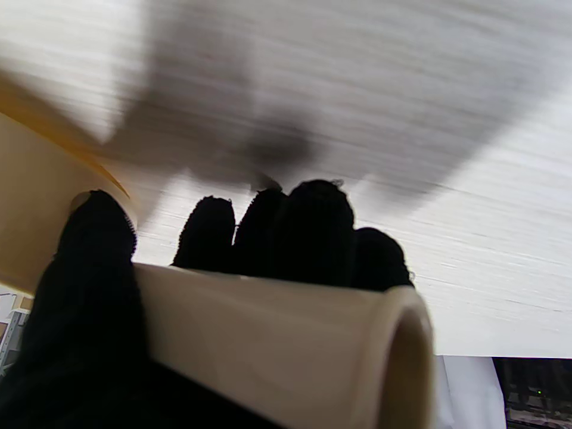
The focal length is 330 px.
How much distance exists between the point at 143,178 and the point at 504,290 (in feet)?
0.72

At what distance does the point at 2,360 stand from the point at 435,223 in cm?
84.4

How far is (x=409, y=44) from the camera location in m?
0.07

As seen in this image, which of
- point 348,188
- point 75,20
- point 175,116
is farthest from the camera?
point 348,188

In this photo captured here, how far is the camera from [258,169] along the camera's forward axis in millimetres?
120

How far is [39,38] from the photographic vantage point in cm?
7.5

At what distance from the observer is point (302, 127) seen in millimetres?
97

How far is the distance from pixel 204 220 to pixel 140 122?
39 mm

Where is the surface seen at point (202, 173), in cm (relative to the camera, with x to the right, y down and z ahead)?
(-3.4, -1.7, 12.7)

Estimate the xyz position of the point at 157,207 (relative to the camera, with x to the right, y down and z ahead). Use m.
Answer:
(-0.067, -0.004, 0.162)

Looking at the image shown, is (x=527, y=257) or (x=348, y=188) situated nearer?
(x=348, y=188)

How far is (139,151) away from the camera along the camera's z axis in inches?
4.61

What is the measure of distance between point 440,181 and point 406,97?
0.135ft

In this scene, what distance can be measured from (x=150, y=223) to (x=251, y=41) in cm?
14.2

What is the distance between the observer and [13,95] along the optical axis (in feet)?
0.31

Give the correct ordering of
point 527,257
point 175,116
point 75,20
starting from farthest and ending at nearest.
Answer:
1. point 527,257
2. point 175,116
3. point 75,20

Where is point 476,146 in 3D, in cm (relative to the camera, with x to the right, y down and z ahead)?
(5.2, -1.8, 9.7)

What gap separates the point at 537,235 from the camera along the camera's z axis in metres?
0.14

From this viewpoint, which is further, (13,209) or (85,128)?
(85,128)

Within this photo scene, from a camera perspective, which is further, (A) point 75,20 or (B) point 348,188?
(B) point 348,188

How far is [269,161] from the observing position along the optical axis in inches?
4.49

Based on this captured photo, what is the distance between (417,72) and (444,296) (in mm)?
213

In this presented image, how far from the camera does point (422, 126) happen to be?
0.09 meters
